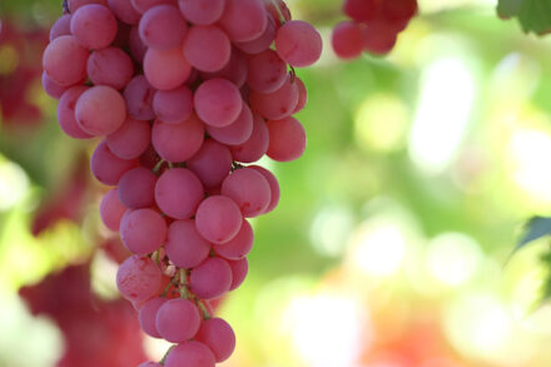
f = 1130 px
Kindly provide the distance between the point at [97, 62] and the pink grape at [178, 139]. Give it in centimeters.
approximately 4.5 centimetres
Give an estimate of the distance between the point at [59, 50] and the point at [184, 261]. Give it in centimeters.
approximately 9.6 centimetres
please estimate depth for the pink grape at [178, 139]
Give it in centimeters.
approximately 43.5 centimetres
